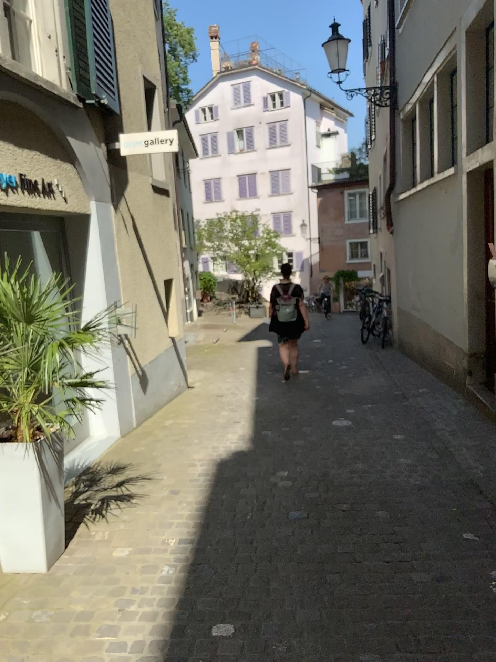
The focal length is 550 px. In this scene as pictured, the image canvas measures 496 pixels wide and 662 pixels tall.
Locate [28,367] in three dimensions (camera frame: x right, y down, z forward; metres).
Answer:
(-1.20, 0.21, 3.03)

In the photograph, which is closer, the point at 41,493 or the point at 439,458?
the point at 41,493

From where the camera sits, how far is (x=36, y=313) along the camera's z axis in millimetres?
2826

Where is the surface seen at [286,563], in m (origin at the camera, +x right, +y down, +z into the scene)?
(0.19, 1.19, 2.81)

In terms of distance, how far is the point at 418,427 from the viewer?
4941mm

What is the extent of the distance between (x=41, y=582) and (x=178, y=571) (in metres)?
0.68

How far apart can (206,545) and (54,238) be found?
118 inches

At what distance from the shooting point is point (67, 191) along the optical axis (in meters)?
4.43

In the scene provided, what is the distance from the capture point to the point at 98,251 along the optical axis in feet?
16.1

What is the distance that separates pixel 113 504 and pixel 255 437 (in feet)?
5.42

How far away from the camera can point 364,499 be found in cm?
353

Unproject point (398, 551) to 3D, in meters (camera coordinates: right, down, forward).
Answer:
(0.77, 1.15, 2.88)

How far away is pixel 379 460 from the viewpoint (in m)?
4.21

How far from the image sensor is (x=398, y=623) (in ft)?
7.56

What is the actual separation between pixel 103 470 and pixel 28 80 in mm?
2865

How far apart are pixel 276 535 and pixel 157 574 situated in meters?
0.71

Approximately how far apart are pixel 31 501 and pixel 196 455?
1.90 metres

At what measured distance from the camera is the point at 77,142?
4621 millimetres

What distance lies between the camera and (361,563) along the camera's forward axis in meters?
2.77
